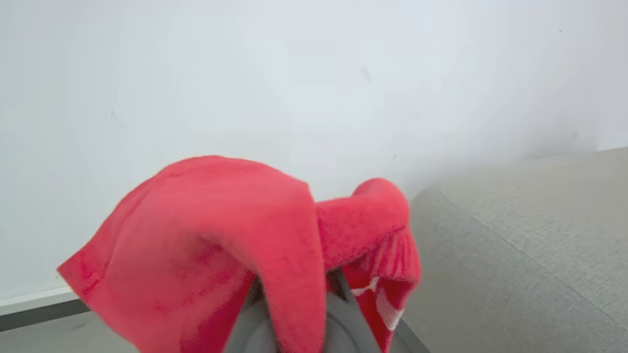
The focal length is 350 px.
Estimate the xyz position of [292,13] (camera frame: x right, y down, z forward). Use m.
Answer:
(-0.033, -0.246, 0.564)

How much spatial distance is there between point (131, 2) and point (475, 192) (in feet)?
1.79

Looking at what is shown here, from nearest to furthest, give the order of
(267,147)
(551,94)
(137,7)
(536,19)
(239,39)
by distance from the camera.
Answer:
(137,7) → (239,39) → (267,147) → (536,19) → (551,94)

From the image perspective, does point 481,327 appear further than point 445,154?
No

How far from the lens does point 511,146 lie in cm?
104.1

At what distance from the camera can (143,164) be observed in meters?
0.55

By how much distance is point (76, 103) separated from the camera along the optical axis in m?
0.47

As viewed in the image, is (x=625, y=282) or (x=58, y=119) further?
(x=58, y=119)

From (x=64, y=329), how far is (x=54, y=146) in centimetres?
34.9

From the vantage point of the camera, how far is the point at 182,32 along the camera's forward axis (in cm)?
49.9

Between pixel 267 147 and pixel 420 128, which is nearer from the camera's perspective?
pixel 267 147

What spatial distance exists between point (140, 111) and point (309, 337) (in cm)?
53.1

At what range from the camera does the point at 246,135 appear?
62.3 centimetres

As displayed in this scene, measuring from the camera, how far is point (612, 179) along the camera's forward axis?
583mm

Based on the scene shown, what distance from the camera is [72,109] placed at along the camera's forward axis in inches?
18.50

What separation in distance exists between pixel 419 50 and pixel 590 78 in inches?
26.59

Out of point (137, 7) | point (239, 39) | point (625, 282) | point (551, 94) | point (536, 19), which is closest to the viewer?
point (625, 282)

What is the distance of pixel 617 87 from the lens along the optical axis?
1.16 metres

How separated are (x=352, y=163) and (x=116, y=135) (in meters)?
0.46

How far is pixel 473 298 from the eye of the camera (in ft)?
1.57

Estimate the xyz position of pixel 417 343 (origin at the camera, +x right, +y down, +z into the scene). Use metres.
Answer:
(0.182, 0.293, 0.593)

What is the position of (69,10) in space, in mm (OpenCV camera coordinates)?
(-294, -201, 424)

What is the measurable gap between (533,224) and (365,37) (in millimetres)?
401
